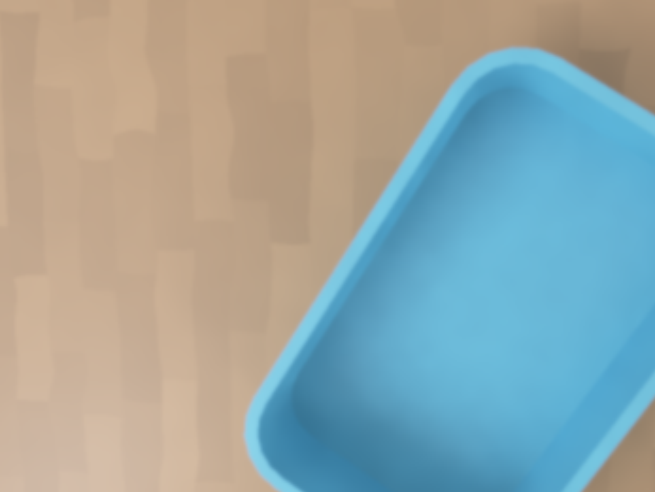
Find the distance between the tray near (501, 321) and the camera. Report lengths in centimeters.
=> I'd estimate 17.7 centimeters.
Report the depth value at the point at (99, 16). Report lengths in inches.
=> I'd say 7.7 inches.
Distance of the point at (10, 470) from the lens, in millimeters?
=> It's roughly 210 millimeters from the lens.
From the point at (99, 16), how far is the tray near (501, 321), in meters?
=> Looks like 0.129 meters.
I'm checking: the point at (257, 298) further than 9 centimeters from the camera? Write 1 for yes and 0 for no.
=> 1
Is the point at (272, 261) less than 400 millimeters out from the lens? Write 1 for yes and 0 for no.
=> 1
